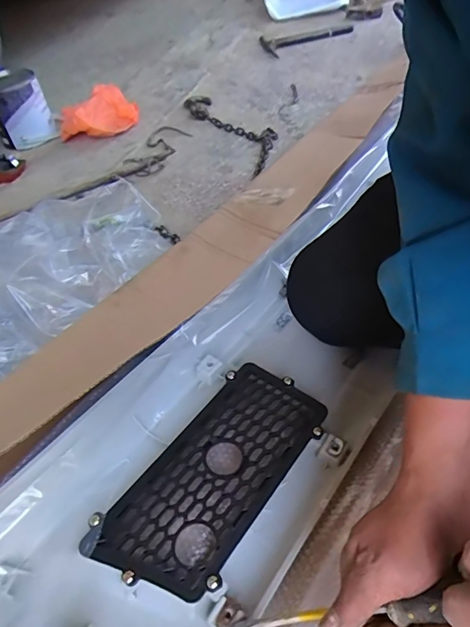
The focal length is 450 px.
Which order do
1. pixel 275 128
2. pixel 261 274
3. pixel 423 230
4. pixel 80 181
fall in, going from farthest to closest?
pixel 275 128 → pixel 80 181 → pixel 261 274 → pixel 423 230

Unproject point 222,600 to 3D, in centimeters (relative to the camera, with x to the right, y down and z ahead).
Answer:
(-1.1, 25.5, 39.7)

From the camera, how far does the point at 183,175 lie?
1021 mm

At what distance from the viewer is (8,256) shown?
76.5cm

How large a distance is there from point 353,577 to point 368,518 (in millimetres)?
41

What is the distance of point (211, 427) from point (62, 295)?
1.229 feet

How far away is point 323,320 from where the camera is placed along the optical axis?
53.5 centimetres

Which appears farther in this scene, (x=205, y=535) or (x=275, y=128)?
(x=275, y=128)

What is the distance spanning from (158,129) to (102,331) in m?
0.760

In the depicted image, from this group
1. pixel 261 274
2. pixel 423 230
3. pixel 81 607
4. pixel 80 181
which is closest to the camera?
pixel 423 230

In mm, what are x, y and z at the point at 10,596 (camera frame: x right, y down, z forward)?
(-206, 260, 410)

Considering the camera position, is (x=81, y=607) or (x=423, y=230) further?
(x=81, y=607)

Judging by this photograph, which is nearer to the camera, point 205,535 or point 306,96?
point 205,535

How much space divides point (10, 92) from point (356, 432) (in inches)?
45.54

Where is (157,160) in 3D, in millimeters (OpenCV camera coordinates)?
(-181, -358, 1044)

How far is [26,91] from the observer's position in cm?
111.4

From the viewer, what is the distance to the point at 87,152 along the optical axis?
1.123m

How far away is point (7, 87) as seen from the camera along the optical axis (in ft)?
3.716

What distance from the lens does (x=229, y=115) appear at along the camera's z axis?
1.164 metres

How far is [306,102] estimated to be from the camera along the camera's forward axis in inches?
47.00

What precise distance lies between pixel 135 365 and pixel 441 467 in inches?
12.93

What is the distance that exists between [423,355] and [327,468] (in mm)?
214

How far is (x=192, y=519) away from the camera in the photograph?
0.439 m
